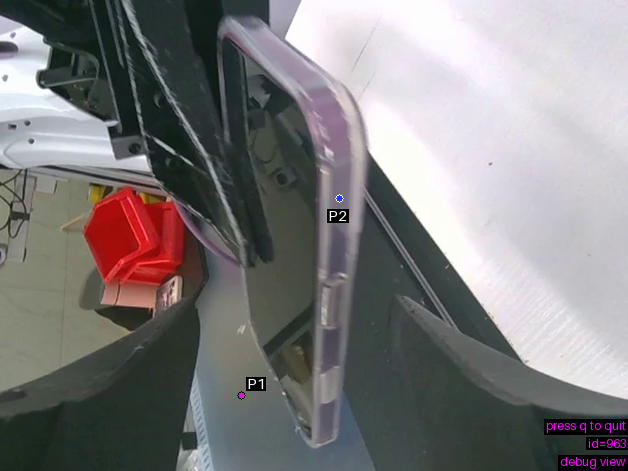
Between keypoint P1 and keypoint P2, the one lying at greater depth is keypoint P1.
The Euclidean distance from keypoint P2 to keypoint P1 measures 573mm.
